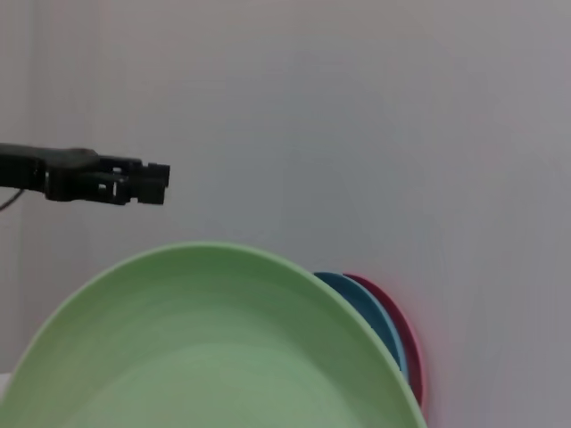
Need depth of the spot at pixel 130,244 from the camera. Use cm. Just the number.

83.0

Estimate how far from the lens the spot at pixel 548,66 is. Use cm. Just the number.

42.2

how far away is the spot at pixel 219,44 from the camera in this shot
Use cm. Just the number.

70.8

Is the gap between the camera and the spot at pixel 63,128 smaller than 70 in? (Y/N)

Y.

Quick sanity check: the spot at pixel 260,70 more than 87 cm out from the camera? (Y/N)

N.

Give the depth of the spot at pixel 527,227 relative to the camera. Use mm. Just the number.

432

